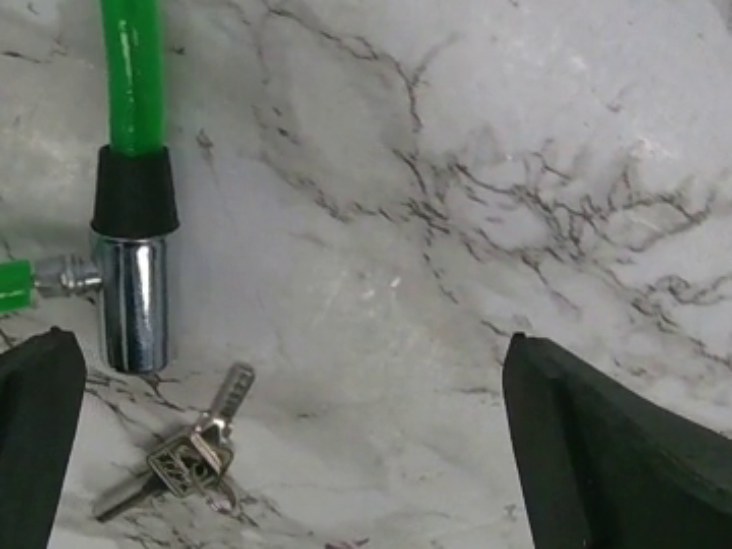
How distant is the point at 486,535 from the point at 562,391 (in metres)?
0.16

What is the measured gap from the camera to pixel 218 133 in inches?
8.08

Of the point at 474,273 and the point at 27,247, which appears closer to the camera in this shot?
the point at 27,247

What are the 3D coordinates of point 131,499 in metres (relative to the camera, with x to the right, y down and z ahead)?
(-0.071, 0.067, 0.237)

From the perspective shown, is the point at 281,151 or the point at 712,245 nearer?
the point at 281,151

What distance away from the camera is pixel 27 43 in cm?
19.0

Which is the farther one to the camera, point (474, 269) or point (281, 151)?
point (474, 269)

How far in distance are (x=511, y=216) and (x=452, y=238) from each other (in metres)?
0.02

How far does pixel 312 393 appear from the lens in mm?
237

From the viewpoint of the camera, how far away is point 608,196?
0.23 meters

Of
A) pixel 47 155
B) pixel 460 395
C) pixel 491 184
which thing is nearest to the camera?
pixel 47 155

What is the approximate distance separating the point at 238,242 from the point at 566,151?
0.306 ft

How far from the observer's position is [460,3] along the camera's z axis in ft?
0.66

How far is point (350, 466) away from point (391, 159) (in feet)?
0.32

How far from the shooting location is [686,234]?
0.24 meters

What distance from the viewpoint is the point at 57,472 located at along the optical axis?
13.7 centimetres

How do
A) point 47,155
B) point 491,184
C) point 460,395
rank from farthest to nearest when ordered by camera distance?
point 460,395 → point 491,184 → point 47,155

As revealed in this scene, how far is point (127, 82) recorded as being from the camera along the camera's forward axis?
17.9 centimetres

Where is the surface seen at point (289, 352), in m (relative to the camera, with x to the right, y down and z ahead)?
(-0.022, 0.022, 0.231)

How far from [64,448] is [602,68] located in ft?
0.54

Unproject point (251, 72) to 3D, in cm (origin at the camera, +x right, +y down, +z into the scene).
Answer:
(-2.9, -5.2, 20.1)

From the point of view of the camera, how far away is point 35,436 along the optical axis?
0.13 m

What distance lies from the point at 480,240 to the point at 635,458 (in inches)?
5.44
